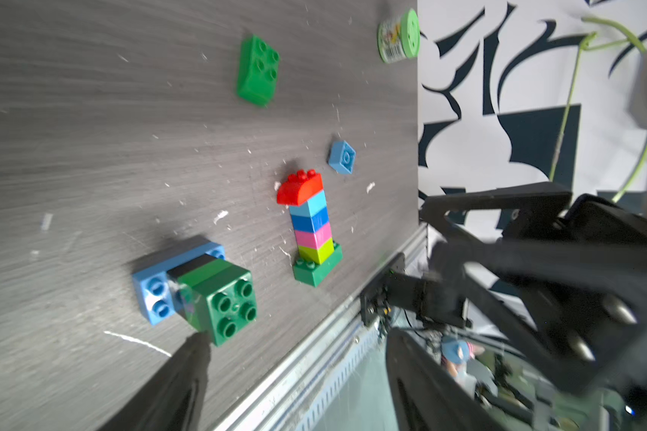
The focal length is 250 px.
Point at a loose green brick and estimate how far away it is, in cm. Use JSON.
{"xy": [258, 71], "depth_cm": 22.8}
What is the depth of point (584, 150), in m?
0.529
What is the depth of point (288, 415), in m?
0.312
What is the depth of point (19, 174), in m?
0.136
